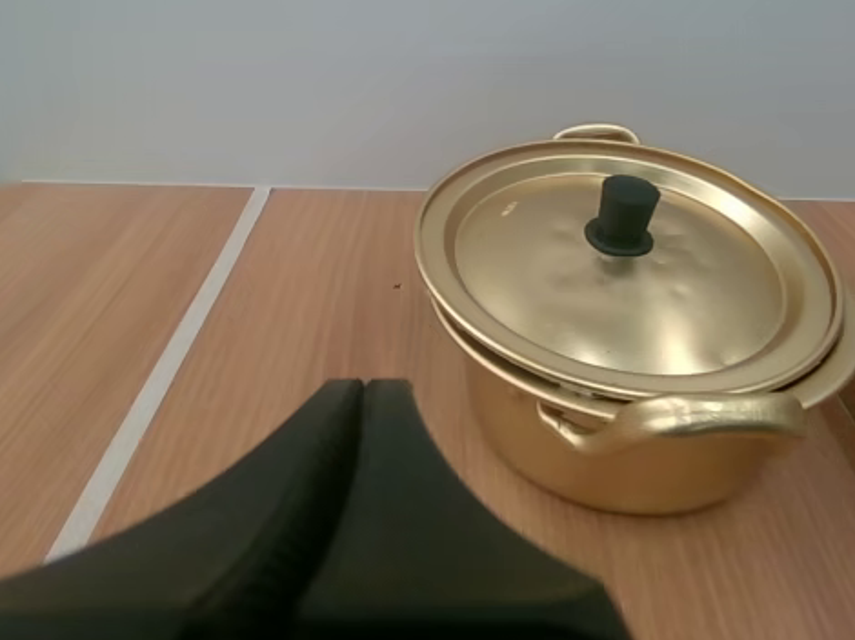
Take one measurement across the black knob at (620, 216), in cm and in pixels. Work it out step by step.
True size ~ 3.2 cm
Endpoints: (616, 254), (626, 175)
Apparent size = sqrt((626 - 616)**2 + (254 - 175)**2) = 80 px
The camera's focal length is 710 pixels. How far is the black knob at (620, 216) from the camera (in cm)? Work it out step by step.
Depth = focal length * true size / apparent size = 710 * 3.2 / 80 = 28.4 cm
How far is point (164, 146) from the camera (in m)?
0.492
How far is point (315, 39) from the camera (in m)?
0.448
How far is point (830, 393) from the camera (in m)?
0.227
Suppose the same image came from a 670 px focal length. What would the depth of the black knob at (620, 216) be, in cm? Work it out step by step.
Depth = focal length * true size / apparent size = 670 * 3.2 / 80 = 26.8 cm
